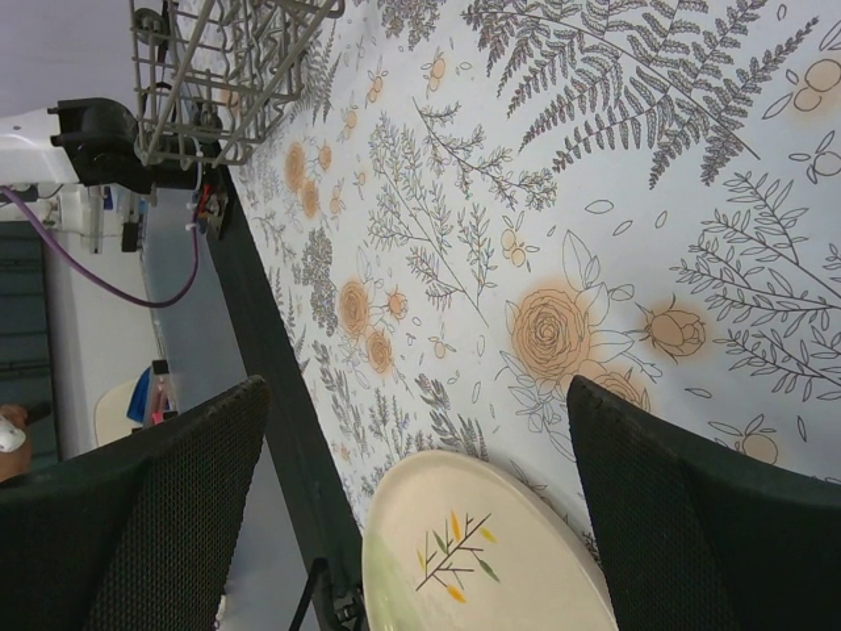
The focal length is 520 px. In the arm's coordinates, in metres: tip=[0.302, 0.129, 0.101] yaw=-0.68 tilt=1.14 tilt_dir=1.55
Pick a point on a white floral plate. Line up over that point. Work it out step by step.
White floral plate: pixel (465, 551)
Spot straight below the gripper: (600, 360)
Error right in the picture ≈ -0.073 m
Error up in the picture ≈ -0.109 m
Picture right, in the arm's axes = (cos(yaw), sin(yaw)) = (cos(-0.68), sin(-0.68)) = (0.778, -0.629)
Picture up, in the arm's axes = (-sin(yaw), cos(yaw)) = (0.629, 0.778)
Move = error right × picture right + error up × picture up = -0.073 × (0.778, -0.629) + (-0.109) × (0.629, 0.778) = (-0.125, -0.039) m
New position = tip + move = (0.302, 0.129) + (-0.125, -0.039) = (0.177, 0.090) m
Length of the move = √((-0.125)² + (-0.039)²) = 0.131 m
Already lined up (within 0.02 m)? 0.131 ≥ 0.02, so no
